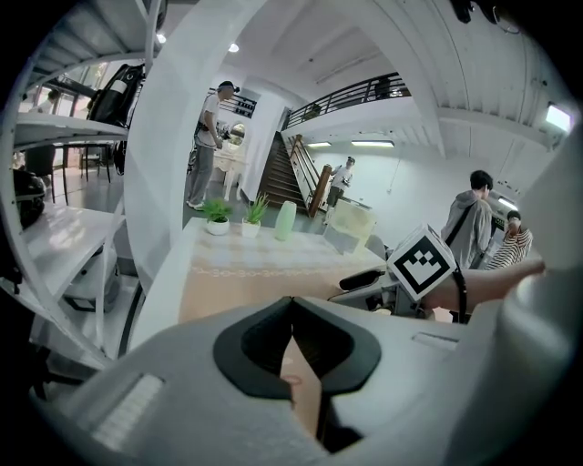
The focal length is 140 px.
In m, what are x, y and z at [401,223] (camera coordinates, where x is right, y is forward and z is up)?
(2.361, 2.480, 0.173)

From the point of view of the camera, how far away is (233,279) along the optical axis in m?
0.231

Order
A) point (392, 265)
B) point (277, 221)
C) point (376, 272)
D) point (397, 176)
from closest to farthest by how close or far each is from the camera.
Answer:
1. point (392, 265)
2. point (376, 272)
3. point (277, 221)
4. point (397, 176)

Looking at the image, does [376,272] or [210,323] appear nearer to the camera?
[210,323]

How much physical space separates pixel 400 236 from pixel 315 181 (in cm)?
239.0

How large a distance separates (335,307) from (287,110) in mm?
6774

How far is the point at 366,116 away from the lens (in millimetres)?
2080

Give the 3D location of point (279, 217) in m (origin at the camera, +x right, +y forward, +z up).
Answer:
(-0.037, 0.431, 0.043)

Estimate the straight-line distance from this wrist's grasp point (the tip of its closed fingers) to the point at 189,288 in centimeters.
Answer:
18.1

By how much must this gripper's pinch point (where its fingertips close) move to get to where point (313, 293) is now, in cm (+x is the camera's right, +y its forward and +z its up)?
(3.9, 15.6, -7.4)

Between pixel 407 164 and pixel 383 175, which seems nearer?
pixel 407 164

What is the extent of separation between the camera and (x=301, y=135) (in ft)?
13.627

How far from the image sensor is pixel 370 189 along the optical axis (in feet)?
10.111

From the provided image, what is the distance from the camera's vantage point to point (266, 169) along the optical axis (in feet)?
7.878

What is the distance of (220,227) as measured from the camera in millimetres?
342

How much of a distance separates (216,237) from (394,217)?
3378 mm

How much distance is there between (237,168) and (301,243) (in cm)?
239.9

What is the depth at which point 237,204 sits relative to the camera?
2389 mm

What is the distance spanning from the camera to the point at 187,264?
0.712ft

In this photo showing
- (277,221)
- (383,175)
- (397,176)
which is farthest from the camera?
(383,175)

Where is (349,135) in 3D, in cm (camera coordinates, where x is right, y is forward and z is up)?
(166.6, 328.1, 276.3)

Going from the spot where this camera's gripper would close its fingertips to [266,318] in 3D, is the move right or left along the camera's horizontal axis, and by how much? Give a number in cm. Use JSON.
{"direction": "left", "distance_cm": 2.2}

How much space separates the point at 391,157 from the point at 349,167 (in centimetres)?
109.4

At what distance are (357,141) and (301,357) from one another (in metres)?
4.082

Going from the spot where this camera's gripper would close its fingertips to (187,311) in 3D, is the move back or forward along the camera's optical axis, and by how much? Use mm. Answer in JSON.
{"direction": "forward", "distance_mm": 33}

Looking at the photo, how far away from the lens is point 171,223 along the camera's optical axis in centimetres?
49.2

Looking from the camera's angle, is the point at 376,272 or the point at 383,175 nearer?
the point at 376,272
